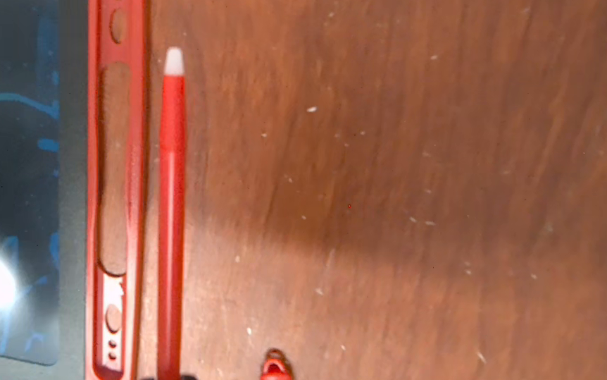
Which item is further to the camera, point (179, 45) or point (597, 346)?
point (597, 346)

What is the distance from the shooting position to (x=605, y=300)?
14.3 centimetres

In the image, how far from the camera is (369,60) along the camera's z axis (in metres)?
0.125

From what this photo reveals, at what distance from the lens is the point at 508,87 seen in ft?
0.421

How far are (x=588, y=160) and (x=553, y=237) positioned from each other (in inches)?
0.74

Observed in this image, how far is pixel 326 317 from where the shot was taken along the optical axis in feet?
0.463

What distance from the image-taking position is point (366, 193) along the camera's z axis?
133mm

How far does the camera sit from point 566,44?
12.7 centimetres

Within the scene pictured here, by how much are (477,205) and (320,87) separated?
0.048m

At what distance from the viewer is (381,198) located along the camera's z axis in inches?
5.26

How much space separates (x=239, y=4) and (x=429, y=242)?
0.247ft

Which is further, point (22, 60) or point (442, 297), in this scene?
point (442, 297)

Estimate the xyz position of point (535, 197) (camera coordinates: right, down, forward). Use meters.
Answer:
(0.053, 0.000, 0.135)

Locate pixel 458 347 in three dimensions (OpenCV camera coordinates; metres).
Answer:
(0.038, 0.038, 0.145)

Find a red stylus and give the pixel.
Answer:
(172, 197)

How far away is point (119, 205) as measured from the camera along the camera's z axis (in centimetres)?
13.0

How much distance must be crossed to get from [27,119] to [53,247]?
37 millimetres

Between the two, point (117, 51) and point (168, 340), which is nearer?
point (168, 340)
